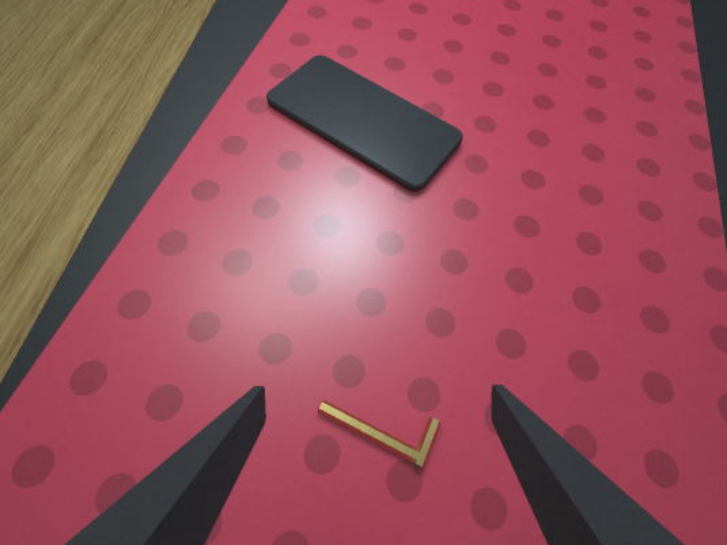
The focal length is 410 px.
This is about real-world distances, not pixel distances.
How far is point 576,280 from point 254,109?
0.887 ft

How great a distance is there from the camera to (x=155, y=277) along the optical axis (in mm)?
260

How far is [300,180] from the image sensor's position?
298mm

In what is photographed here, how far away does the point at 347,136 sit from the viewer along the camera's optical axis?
30.7 cm

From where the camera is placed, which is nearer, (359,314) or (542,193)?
(359,314)

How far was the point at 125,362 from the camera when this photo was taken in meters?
0.24

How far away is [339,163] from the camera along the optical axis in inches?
12.04

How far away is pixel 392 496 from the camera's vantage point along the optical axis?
0.21 metres

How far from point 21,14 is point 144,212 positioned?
1.81 metres

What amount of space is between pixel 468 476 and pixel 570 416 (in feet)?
0.22

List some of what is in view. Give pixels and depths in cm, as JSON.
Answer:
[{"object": "phone", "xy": [366, 121], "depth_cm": 31.5}, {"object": "hex key", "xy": [383, 436], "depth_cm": 21.9}]

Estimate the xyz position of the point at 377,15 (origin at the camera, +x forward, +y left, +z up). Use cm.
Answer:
(38.7, -1.3, 24.7)

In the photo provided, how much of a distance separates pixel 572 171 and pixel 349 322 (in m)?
0.21

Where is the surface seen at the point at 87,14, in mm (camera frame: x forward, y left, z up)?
(1485, 983, 923)

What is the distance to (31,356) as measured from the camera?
0.24 meters

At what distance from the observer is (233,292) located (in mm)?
258

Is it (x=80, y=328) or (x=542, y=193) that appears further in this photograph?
(x=542, y=193)

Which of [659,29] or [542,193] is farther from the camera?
[659,29]
